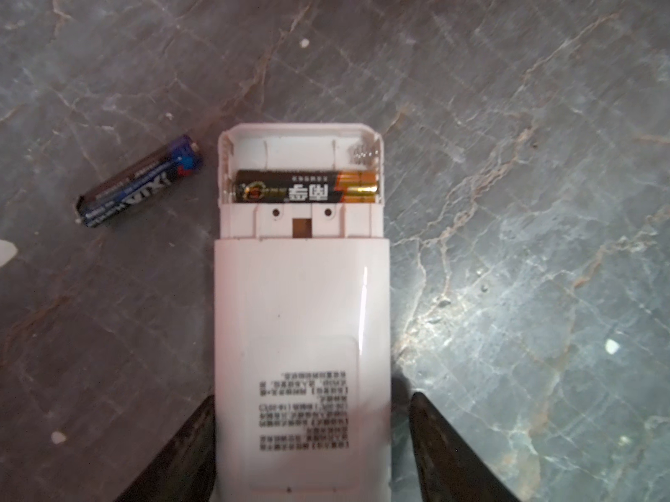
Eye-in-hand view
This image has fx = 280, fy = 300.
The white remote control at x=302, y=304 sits 0.08 m from the camera.
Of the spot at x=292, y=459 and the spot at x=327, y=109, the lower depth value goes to the spot at x=292, y=459.
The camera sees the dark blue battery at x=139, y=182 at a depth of 0.09 m.
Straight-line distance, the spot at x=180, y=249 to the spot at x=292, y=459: 0.07 m.
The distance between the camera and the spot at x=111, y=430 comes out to 0.09 m.
